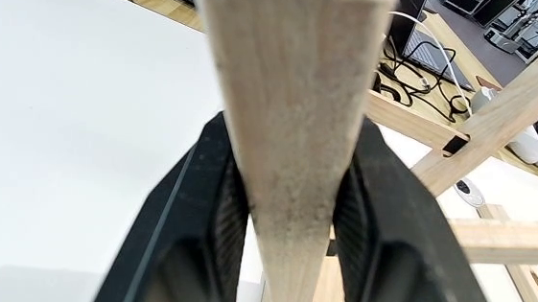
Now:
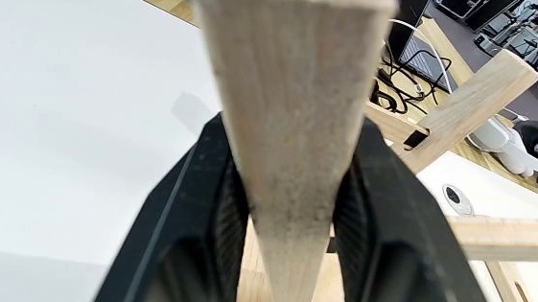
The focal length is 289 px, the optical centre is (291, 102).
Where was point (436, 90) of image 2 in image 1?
[442, 82]
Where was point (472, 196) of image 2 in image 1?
[482, 186]
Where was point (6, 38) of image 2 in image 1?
[5, 45]
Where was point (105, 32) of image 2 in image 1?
[103, 36]
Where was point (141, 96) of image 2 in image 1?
[137, 95]
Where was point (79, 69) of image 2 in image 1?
[76, 72]
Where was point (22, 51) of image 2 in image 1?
[21, 56]
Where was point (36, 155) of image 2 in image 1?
[32, 153]
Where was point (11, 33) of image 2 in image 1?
[11, 40]
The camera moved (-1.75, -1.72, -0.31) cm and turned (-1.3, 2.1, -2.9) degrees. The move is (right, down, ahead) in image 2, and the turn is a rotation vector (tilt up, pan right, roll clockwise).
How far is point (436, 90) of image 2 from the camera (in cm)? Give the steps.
In image 1: (442, 82)
Lens distortion: small
Without the rotation = (442, 82) rotated by (1.3, -2.1, 2.9) degrees = (430, 83)
Shift in y = 83 - 90 = -7 px, too small to triangulate
Depth: about 82.3 cm
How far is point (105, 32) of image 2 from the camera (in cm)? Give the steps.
In image 1: (103, 36)
Lens distortion: small
Without the rotation = (103, 36) rotated by (1.3, -2.1, 2.9) degrees = (90, 17)
Shift in x = 90 - 105 = -15 px
Pixels from centre = 90 - 291 = -201 px
Depth = (focal length * move right - pixels from centre * move ahead) / shift = (289 * (-1.75) - (-201) * (-0.31)) / (-15) = (-505.75 - 62.31) / (-15) = -568.06 / (-15) = 37.9 cm
